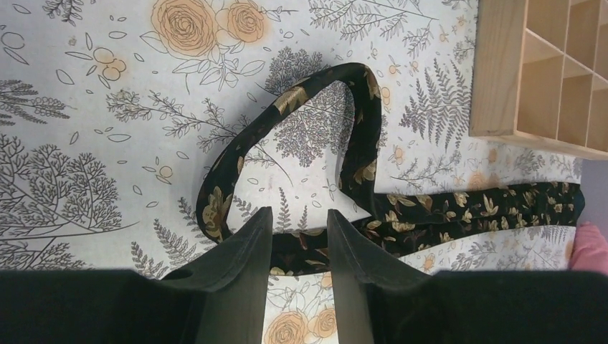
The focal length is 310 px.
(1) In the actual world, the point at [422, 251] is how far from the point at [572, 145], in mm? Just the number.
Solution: 282
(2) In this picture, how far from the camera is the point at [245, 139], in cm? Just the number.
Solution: 19.2
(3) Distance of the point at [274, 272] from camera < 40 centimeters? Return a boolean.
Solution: true
